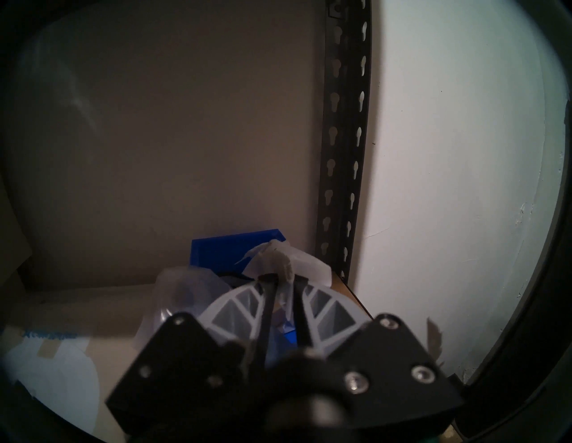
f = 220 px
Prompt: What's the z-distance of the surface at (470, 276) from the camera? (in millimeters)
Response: 469

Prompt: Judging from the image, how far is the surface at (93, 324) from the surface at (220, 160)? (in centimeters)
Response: 20.7

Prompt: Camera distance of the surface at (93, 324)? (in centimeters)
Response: 15.6

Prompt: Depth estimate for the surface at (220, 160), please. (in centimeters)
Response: 24.9

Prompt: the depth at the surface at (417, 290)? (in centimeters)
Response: 42.9

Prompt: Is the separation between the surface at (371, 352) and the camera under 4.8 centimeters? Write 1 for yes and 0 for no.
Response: 0

